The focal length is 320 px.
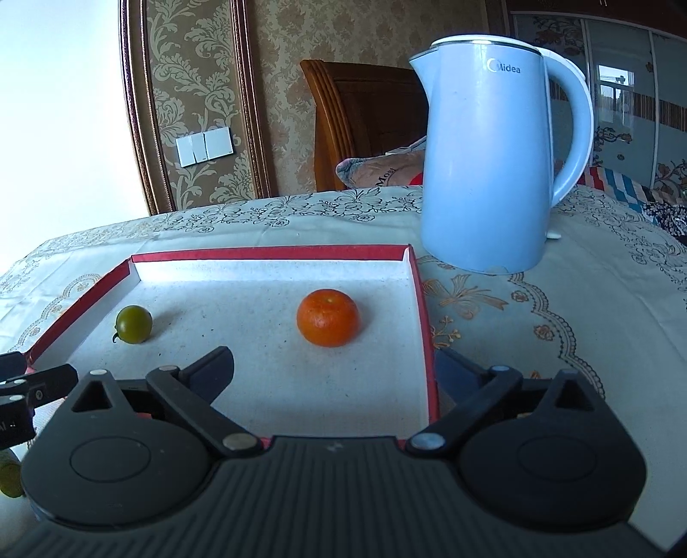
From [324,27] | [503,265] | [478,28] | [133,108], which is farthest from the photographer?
[478,28]

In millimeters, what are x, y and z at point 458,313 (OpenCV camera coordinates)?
(100, 34, 244)

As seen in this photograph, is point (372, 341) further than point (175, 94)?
No

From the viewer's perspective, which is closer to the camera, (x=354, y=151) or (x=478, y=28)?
(x=354, y=151)

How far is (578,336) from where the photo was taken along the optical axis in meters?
0.20

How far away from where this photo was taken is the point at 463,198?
281mm

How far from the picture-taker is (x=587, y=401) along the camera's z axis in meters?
0.06

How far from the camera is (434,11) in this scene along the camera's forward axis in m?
1.39

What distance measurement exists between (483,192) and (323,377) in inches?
8.40

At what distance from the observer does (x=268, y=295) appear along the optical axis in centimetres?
28.8

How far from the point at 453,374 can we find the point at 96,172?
997 millimetres

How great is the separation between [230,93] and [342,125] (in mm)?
421

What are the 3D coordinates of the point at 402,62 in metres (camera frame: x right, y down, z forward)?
(0.353, -1.072, 1.360)

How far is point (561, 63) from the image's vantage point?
21.1 centimetres

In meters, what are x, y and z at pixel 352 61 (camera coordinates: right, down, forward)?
(0.079, -0.904, 1.164)

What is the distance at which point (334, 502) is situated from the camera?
41 millimetres

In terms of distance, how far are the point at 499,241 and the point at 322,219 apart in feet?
0.79

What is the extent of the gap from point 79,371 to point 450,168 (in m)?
0.39

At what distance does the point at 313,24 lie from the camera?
0.98 m

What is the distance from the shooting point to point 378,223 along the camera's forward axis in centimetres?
42.0

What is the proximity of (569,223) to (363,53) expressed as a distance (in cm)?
123.6

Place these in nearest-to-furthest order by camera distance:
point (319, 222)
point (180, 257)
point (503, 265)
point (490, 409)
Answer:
1. point (490, 409)
2. point (503, 265)
3. point (180, 257)
4. point (319, 222)

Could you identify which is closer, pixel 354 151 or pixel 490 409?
pixel 490 409
